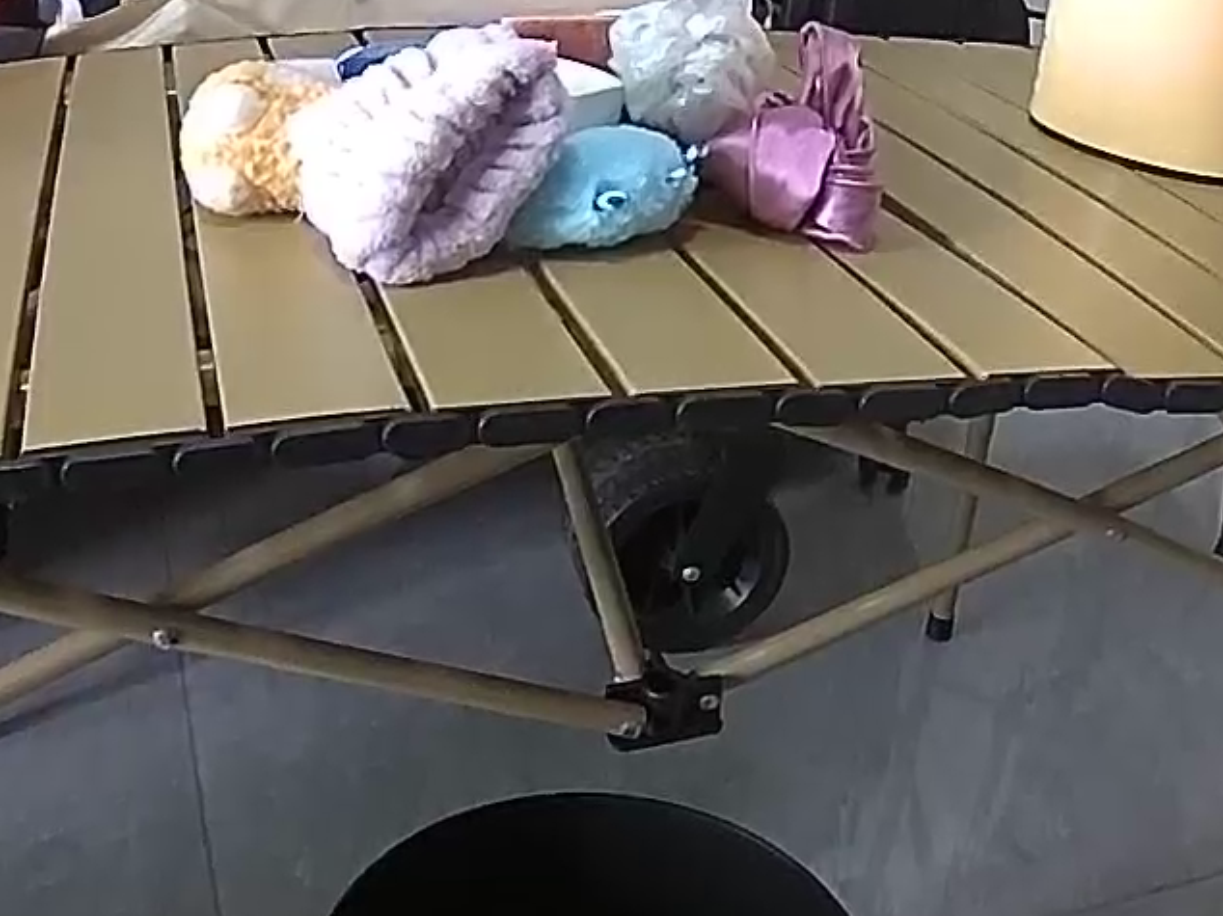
Question: how wide is the fluffy lilac cloth near (427, 153), more than 0.2 meters?
A. No
B. Yes
Answer: A

